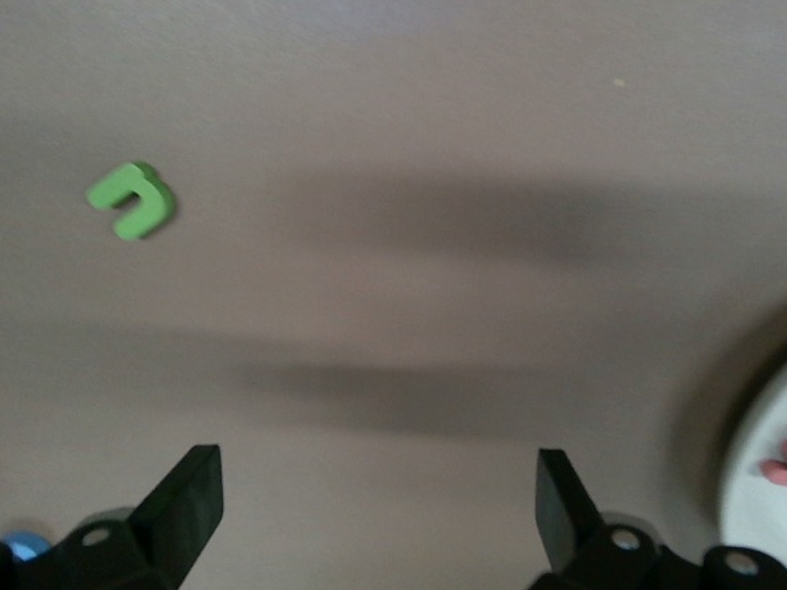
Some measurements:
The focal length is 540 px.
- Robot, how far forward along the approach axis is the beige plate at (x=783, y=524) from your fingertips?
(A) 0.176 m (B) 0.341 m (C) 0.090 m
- C
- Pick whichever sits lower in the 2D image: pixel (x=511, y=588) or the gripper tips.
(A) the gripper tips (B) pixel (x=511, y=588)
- B
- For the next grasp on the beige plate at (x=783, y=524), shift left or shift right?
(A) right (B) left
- A
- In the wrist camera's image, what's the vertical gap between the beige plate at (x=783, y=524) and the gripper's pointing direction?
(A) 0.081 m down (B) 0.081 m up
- A
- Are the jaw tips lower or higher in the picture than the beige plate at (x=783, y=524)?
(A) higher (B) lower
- A
